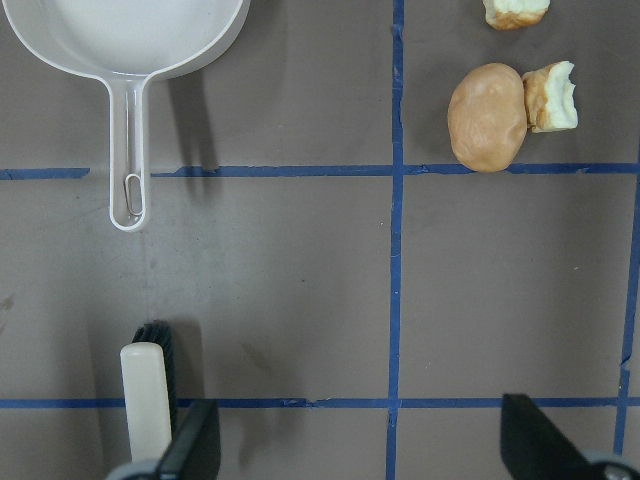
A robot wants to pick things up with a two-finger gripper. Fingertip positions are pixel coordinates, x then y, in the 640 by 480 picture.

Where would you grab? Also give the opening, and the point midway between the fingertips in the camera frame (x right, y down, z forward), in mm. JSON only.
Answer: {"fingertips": [[436, 125], [529, 115]], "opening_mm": 83, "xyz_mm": [143, -106, 413]}

